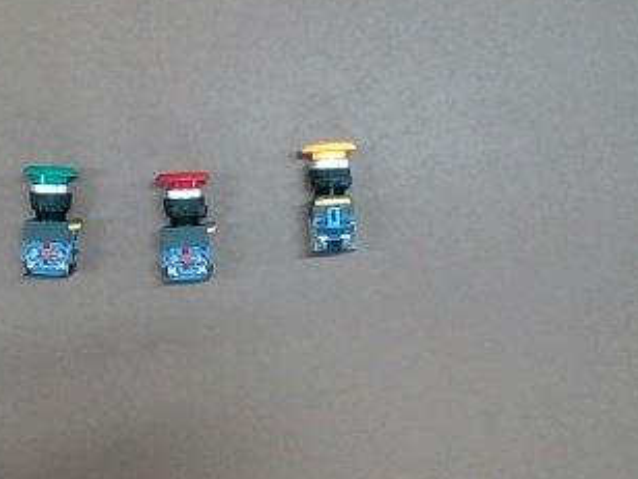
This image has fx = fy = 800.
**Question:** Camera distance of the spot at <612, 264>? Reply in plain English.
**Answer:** Along the camera's viewing axis, the spot at <612, 264> is 62.3 cm out.

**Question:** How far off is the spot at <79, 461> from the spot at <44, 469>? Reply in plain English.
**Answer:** Taking depth into account, the spot at <44, 469> and the spot at <79, 461> are 2.8 cm apart.

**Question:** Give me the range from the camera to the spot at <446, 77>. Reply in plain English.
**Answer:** Measured from the camera, the spot at <446, 77> is 60.7 cm away.

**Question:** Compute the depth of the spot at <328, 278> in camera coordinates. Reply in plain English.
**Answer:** The range from the camera to the spot at <328, 278> is 60.2 cm.

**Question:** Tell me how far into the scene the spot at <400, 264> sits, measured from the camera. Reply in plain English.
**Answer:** From the viewpoint of this photo, the spot at <400, 264> is 60.8 cm away.

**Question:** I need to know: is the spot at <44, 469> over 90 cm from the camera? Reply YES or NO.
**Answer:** NO

